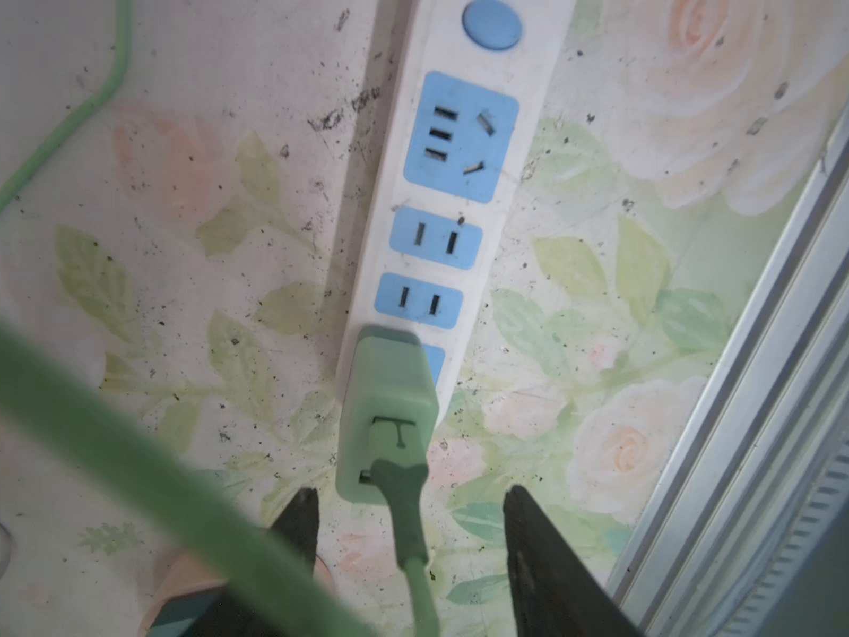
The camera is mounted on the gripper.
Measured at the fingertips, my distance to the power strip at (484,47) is 13.5 centimeters.
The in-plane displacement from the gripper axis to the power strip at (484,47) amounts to 2.3 centimeters to the right and 10.7 centimeters up.
